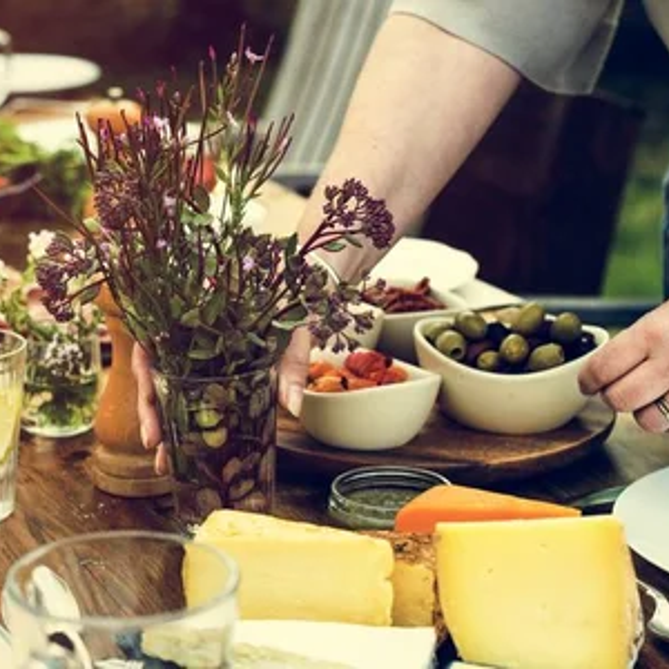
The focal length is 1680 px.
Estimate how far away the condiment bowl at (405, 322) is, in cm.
177.6
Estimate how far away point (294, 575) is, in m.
1.12
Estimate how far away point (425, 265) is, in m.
2.06
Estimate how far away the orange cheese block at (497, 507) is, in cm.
124.4
